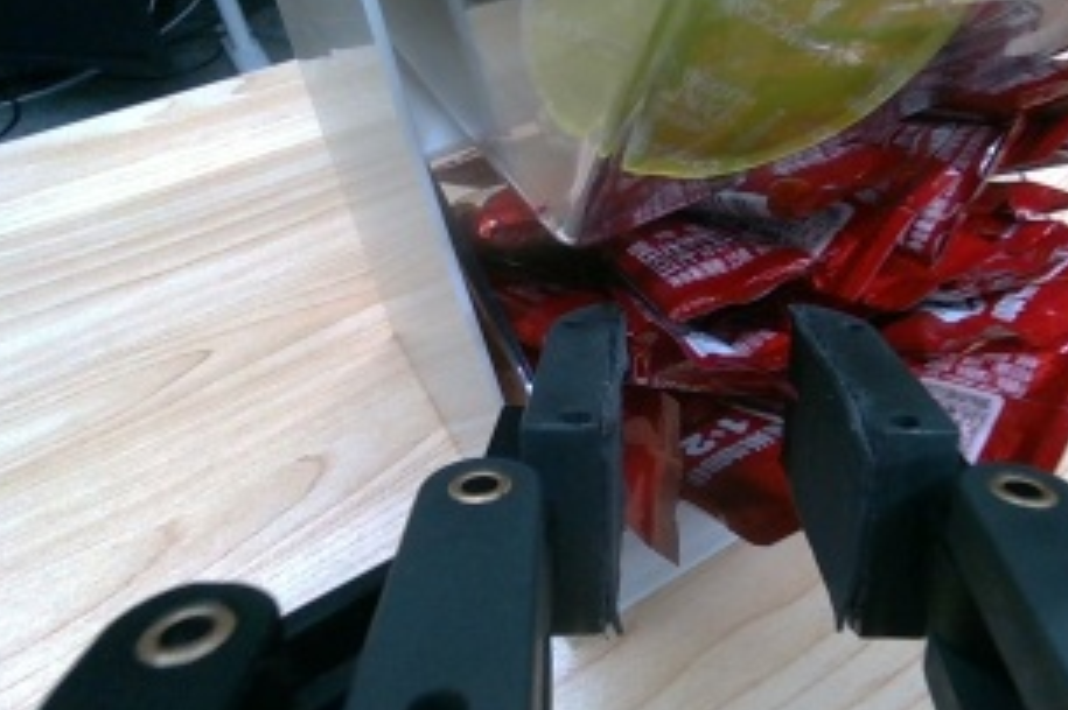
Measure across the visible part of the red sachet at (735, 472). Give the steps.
True size ≈ 1.3 cm
Endpoints: (684, 472), (782, 472)
Apparent size = 782 - 684 = 98 px
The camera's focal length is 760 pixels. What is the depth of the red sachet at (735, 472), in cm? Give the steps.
Distance from the camera = focal length · true size / apparent size = 760 · 1.3 / 98 = 10.1 cm
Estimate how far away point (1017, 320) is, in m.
0.139
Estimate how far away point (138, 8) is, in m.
1.293
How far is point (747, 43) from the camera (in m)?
0.071
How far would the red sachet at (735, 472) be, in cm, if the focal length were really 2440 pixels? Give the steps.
Distance from the camera = focal length · true size / apparent size = 2440 · 1.3 / 98 = 32.4 cm
